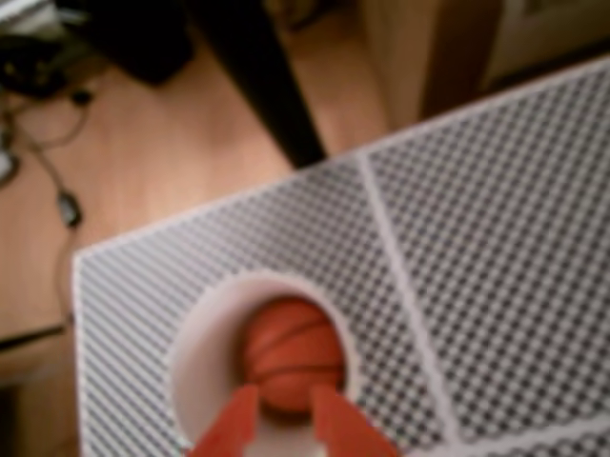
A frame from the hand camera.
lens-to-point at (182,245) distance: 28 centimetres
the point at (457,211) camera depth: 22 centimetres
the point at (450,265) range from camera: 22 centimetres
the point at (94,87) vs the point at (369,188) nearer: the point at (369,188)
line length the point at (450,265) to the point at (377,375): 9 centimetres
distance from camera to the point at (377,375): 22 centimetres
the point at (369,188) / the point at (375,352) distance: 11 centimetres
